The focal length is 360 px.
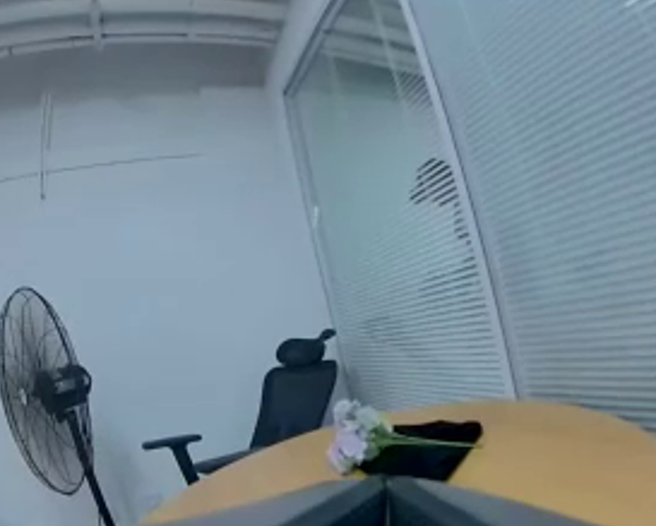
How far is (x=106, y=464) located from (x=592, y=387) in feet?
6.767

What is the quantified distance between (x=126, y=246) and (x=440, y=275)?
161.0 cm

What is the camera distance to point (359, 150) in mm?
1457

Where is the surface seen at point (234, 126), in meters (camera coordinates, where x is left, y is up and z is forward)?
(0.593, 0.850, 2.220)

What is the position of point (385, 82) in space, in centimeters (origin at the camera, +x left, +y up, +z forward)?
(-19.1, 65.4, 123.5)

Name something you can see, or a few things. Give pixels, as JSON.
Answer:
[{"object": "fan", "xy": [54, 392]}]

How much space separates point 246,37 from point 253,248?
1.254 metres

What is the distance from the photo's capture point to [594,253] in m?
0.625

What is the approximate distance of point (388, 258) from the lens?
1352 mm

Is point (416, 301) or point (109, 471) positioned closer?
point (416, 301)

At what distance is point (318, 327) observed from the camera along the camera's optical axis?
2.024 metres

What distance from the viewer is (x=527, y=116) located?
738mm

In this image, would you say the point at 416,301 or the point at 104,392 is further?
the point at 104,392

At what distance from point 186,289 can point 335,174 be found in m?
0.970

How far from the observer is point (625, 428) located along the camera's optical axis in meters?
0.477

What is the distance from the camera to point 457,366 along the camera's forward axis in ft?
3.445

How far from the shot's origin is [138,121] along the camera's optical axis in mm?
2026

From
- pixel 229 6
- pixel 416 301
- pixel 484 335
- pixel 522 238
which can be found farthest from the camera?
pixel 229 6
